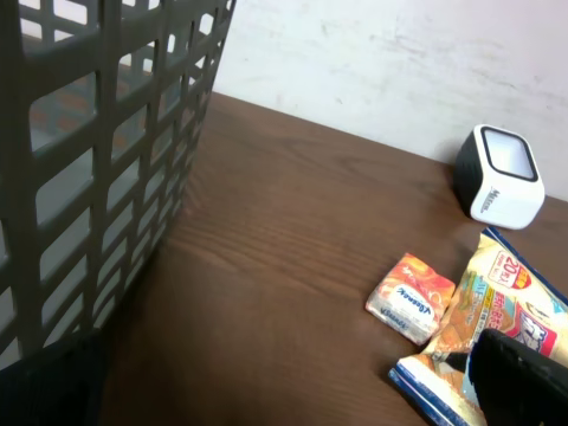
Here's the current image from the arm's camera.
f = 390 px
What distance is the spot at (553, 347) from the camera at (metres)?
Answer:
I'd say 0.293m.
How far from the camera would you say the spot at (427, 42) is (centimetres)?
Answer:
52.1cm, roughly.
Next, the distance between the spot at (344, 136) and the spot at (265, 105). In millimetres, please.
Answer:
133mm or so.
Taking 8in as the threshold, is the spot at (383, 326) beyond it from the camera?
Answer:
yes
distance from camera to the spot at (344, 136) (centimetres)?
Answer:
The spot at (344, 136) sits about 59.5cm away.
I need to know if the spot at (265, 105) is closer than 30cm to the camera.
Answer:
no
